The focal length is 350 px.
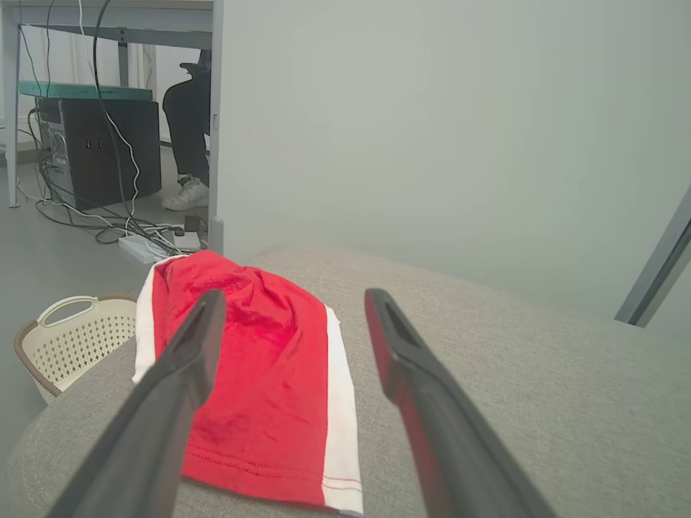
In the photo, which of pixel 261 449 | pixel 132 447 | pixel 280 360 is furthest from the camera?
pixel 280 360

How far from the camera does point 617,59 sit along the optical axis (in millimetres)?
639

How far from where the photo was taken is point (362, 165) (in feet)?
2.675

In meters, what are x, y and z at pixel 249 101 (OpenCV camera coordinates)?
(-0.231, -0.380, 0.826)

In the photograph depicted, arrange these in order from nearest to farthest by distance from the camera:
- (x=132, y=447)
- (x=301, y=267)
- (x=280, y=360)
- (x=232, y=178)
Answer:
(x=132, y=447) < (x=280, y=360) < (x=301, y=267) < (x=232, y=178)

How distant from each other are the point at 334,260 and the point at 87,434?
1.246ft

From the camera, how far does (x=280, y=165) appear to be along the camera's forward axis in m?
0.865

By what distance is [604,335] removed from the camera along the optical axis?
0.453 m

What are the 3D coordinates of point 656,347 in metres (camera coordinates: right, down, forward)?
(0.361, 0.103, 0.446)

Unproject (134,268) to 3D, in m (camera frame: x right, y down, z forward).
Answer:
(-0.760, 0.038, 1.198)

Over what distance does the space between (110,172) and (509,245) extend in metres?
1.660

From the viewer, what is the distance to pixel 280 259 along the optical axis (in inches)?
20.44

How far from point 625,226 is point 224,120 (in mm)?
897

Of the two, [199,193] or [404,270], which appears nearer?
[404,270]

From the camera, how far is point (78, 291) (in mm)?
1016

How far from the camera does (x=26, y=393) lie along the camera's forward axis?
26.06 inches

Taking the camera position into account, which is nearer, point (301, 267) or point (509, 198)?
point (301, 267)

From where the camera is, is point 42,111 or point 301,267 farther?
point 42,111

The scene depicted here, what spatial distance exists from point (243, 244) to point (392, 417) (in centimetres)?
79.9

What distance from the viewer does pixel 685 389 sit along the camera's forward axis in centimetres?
36.8

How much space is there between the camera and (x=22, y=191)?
156.6cm

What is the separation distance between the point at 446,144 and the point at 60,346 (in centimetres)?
90.8

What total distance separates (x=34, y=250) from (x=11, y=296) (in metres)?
0.312
